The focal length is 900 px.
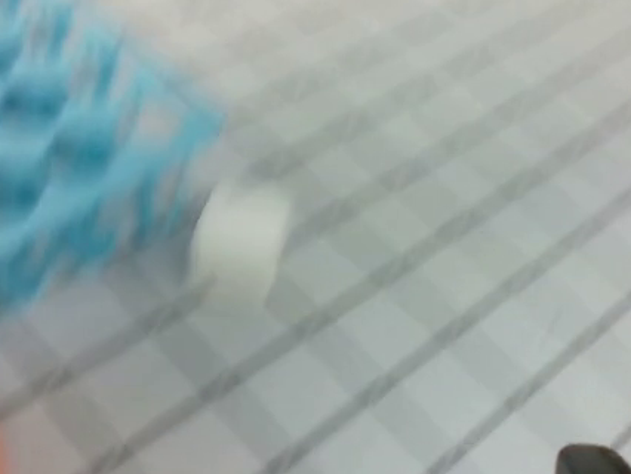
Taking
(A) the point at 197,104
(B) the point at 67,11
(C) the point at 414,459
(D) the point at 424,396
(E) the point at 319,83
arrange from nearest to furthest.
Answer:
(C) the point at 414,459, (D) the point at 424,396, (A) the point at 197,104, (B) the point at 67,11, (E) the point at 319,83

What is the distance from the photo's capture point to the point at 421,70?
533 mm

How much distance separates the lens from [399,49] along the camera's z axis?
54.4 cm

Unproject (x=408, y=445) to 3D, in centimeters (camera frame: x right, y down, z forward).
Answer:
(3.6, 8.2, 34.9)

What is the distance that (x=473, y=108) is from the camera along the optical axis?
0.515 m

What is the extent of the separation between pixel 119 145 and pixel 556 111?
27.4 centimetres

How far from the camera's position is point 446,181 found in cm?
46.6

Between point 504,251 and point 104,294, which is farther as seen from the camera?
point 504,251

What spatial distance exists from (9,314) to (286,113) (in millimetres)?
186

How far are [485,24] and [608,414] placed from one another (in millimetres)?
296

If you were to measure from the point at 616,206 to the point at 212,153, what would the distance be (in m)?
0.214

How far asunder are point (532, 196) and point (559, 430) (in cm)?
14.6

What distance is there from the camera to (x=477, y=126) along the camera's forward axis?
504 mm

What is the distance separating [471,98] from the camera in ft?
1.711

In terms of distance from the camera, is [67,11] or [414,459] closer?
[414,459]

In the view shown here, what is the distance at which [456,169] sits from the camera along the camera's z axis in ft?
1.557

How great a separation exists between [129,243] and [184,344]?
0.195 ft

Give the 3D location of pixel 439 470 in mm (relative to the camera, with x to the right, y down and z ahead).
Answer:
(48, 90, 342)

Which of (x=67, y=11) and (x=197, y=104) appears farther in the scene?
(x=67, y=11)

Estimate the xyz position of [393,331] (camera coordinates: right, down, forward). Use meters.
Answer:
(0.034, 0.041, 0.389)

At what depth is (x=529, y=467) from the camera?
34.9 cm

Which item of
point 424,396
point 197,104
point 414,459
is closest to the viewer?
point 414,459

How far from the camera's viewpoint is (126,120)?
1.263 ft
